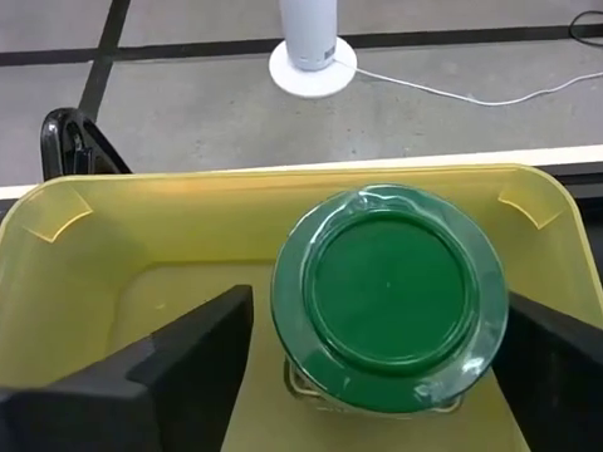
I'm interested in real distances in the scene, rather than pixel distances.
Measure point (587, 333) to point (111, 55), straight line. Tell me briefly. Somewhere around 5.7ft.
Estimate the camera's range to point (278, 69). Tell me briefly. 4.5ft.
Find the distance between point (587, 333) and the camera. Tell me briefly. About 0.2ft.
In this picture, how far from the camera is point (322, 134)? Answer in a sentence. It's about 4.1ft away.
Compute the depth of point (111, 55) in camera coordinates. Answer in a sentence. The camera is 4.9ft from point (111, 55).
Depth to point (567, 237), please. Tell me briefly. Somewhere near 0.4ft.
